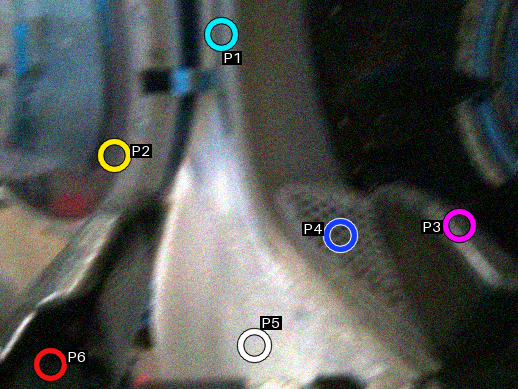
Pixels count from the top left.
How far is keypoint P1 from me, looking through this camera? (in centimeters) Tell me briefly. Estimated at 22cm.
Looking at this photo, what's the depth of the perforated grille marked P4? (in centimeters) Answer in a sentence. The depth is 22cm.
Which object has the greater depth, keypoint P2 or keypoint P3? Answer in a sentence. It would be keypoint P2.
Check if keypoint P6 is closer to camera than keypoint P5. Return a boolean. True
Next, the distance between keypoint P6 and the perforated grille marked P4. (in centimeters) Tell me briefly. Close to 19cm.
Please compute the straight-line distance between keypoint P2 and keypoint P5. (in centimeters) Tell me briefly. About 19cm.
